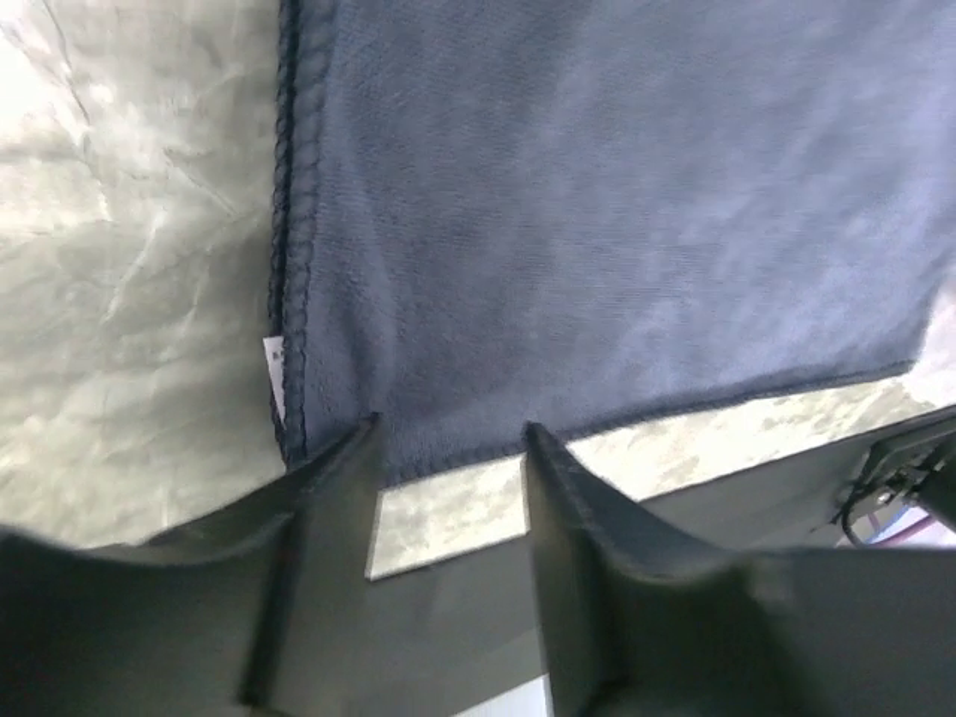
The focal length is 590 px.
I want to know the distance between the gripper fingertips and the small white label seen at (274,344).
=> Distance from the claw tips to the small white label seen at (274,344) is estimated at 5 centimeters.
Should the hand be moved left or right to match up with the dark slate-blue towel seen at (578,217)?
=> For alignment with the dark slate-blue towel seen at (578,217), the direction of travel is right.
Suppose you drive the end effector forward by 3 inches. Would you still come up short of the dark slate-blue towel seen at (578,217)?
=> no
